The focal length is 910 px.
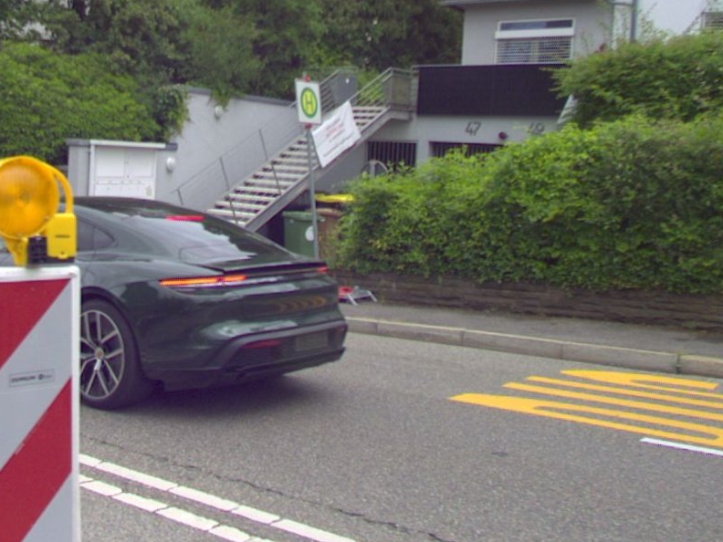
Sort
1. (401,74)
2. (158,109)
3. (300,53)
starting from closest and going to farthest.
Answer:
(158,109), (300,53), (401,74)

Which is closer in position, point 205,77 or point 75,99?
point 75,99

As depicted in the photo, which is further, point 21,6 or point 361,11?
point 361,11

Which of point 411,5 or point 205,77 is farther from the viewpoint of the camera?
point 411,5

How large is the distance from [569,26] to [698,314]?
15.8 meters

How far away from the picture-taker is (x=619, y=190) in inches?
424

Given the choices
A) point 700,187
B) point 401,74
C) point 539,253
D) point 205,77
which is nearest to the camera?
point 700,187

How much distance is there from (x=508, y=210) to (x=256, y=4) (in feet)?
47.3

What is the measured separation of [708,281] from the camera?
10500mm

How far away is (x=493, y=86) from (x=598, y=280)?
1136cm

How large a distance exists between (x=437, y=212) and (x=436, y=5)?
16.2 metres

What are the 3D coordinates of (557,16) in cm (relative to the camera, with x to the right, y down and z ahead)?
(456, -592, 2285)

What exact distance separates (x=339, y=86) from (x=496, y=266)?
38.9 ft

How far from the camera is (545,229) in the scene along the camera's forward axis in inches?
441

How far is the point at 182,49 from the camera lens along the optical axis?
2176 centimetres

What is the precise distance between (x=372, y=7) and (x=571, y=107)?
7676 mm

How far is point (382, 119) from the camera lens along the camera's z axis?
21.6 m

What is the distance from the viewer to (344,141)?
20.3 m

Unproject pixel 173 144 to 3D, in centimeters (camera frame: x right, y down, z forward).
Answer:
(-394, -258, 1901)

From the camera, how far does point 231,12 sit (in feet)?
65.7

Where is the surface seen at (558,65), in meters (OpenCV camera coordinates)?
(4.15, -4.37, 20.93)

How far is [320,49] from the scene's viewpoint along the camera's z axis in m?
24.3

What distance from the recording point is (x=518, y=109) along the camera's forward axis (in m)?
21.4
